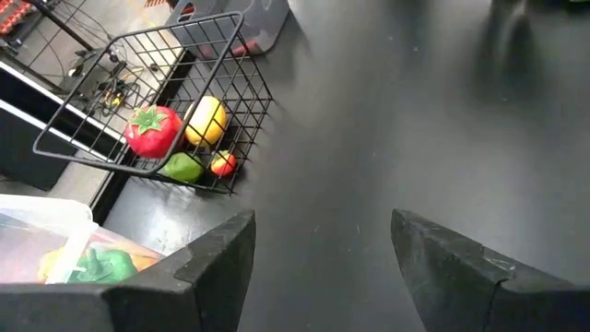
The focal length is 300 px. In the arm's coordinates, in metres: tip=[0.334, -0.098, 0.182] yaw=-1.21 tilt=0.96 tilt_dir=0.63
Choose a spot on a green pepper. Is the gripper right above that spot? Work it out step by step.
Green pepper: pixel (109, 266)
Where the gripper would land: (386, 298)
Gap right in the picture ≈ -0.241 m
Gap up in the picture ≈ 0.027 m
Picture right, in the arm's axes = (cos(yaw), sin(yaw)) = (cos(-1.21), sin(-1.21)) = (0.353, -0.936)
Picture up, in the arm's axes = (-sin(yaw), cos(yaw)) = (0.936, 0.353)
Move = gap right * picture right + gap up * picture up = -0.241 * (0.353, -0.936) + 0.027 * (0.936, 0.353) = (-0.060, 0.235) m
Target = tip + move = (0.334, -0.098) + (-0.060, 0.235) = (0.274, 0.137) m
Distance to move = sqrt((-0.060)^2 + 0.235^2) = 0.243 m
Lined up (within 0.02 m)? 0.243 >= 0.02, so no
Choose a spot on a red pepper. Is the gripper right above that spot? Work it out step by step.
Red pepper: pixel (154, 124)
Where the gripper would land: (386, 298)
Gap right in the picture ≈ -0.242 m
Gap up in the picture ≈ 0.201 m
Picture right, in the arm's axes = (cos(yaw), sin(yaw)) = (cos(-1.21), sin(-1.21)) = (0.353, -0.936)
Picture up, in the arm's axes = (-sin(yaw), cos(yaw)) = (0.936, 0.353)
Move = gap right * picture right + gap up * picture up = -0.242 * (0.353, -0.936) + 0.201 * (0.936, 0.353) = (0.103, 0.297) m
Target = tip + move = (0.334, -0.098) + (0.103, 0.297) = (0.437, 0.199) m
Distance to move = sqrt(0.103^2 + 0.297^2) = 0.314 m
Lined up (within 0.02 m)? 0.314 >= 0.02, so no
